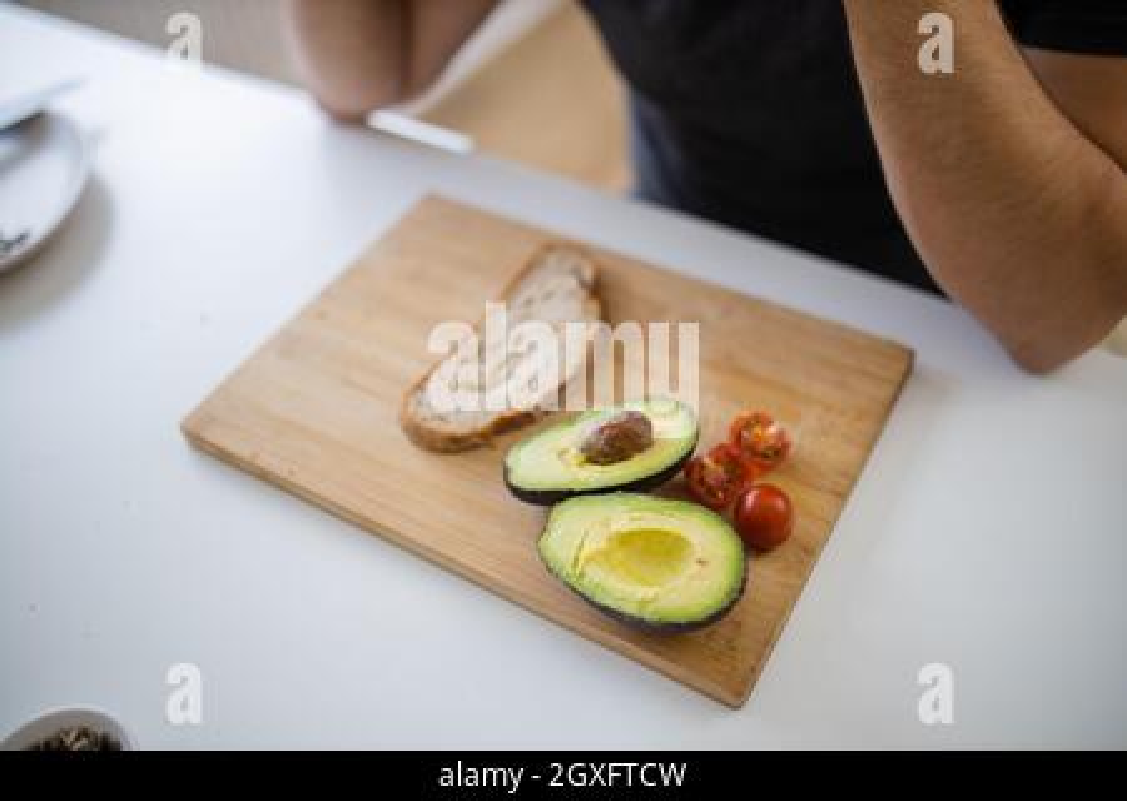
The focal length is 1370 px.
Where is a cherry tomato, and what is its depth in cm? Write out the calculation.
Position in the image: (765, 516)
Edge pixels: (765, 484), (765, 549)
Size in pixels = 549 - 484 = 65 px
Real size ≈ 2.9 cm
Distance = focal length * real size / size in pixels = 1370 * 2.9 / 65 = 61.1 cm
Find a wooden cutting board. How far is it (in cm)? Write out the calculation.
Position in the image: (464, 494)
Edge pixels: (229, 379), (860, 469)
Size in pixels = sqrt((860 - 229)^2 + (469 - 379)^2) = 637 px
Real size ≈ 31.8 cm
Distance = focal length * real size / size in pixels = 1370 * 31.8 / 637 = 68.4 cm
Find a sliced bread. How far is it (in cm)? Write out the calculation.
Position in the image: (469, 364)
Edge pixels: (427, 446), (594, 264)
Size in pixels = sqrt((594 - 427)^2 + (446 - 264)^2) = 247 px
Real size ≈ 12.7 cm
Distance = focal length * real size / size in pixels = 1370 * 12.7 / 247 = 70.4 cm
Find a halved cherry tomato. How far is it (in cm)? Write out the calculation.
Position in the image: (720, 476)
Edge pixels: (689, 491), (747, 461)
Size in pixels = sqrt((747 - 689)^2 + (491 - 461)^2) = 65 px
Real size ≈ 3.0 cm
Distance = focal length * real size / size in pixels = 1370 * 3.0 / 65 = 63.2 cm
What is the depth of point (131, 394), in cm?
71.5
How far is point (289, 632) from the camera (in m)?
0.608
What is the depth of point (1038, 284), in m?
0.669
